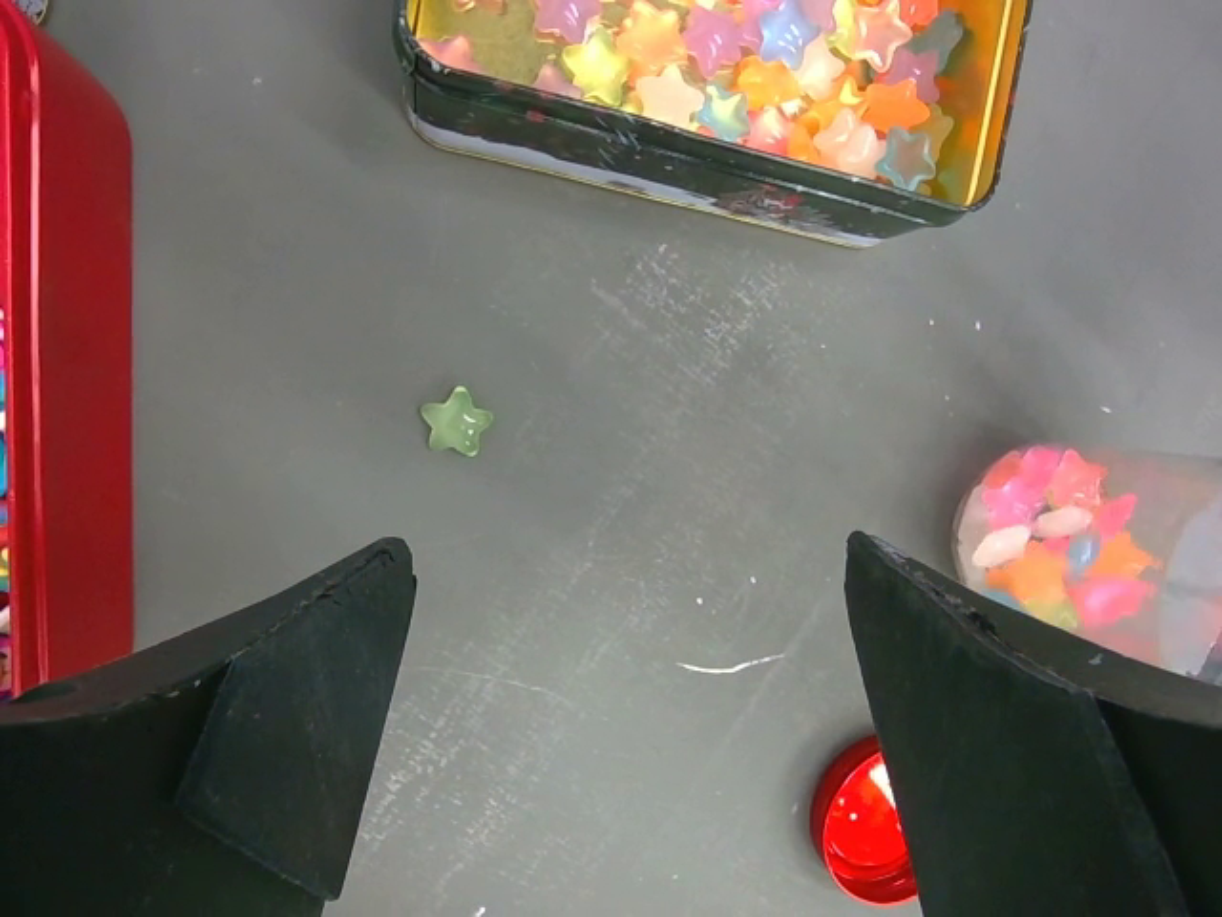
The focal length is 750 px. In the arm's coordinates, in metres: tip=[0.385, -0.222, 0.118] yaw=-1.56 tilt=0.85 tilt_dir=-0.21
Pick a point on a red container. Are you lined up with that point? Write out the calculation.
Red container: pixel (65, 195)
Where the gripper would land if it went straight down: (555, 503)
Gap right in the picture: about -0.119 m
Gap up in the picture: about 0.080 m
Picture right, in the arm's axes = (cos(yaw), sin(yaw)) = (cos(-1.56), sin(-1.56)) = (0.011, -1.000)
Picture up, in the arm's axes = (-sin(yaw), cos(yaw)) = (1.000, 0.011)
Move = gap right * picture right + gap up * picture up = -0.119 * (0.011, -1.000) + 0.080 * (1.000, 0.011) = (0.079, 0.120) m
New position = tip + move = (0.385, -0.222) + (0.079, 0.120) = (0.464, -0.102) m
Distance to move = sqrt(0.079^2 + 0.120^2) = 0.144 m
Lined up (within 0.02 m)? 0.144 >= 0.02, so no
